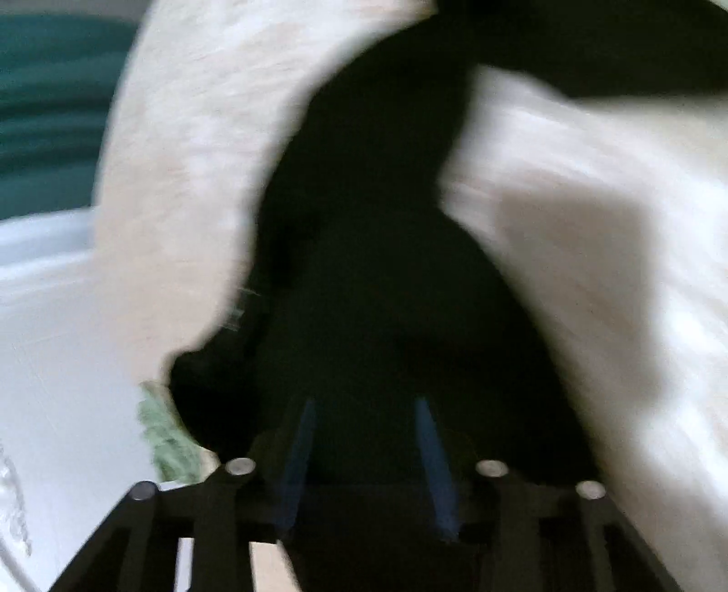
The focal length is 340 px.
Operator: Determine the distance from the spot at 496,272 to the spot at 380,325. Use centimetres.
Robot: 7.1 centimetres
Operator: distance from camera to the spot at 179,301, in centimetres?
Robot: 46.2 centimetres
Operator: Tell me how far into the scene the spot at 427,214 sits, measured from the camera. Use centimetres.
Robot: 16.9 centimetres
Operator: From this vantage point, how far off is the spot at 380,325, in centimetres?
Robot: 19.3 centimetres
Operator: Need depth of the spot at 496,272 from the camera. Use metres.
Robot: 0.164 metres
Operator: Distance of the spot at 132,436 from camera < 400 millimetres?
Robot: no
